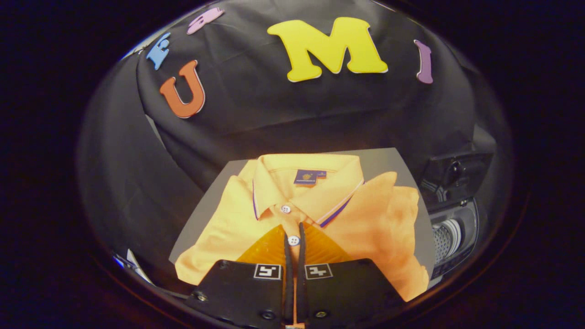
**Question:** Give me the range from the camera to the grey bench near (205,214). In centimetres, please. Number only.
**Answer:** 19.8

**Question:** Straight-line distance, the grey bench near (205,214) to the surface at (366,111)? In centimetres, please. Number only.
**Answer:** 62.9

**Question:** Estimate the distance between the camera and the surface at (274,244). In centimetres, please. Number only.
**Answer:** 10.4

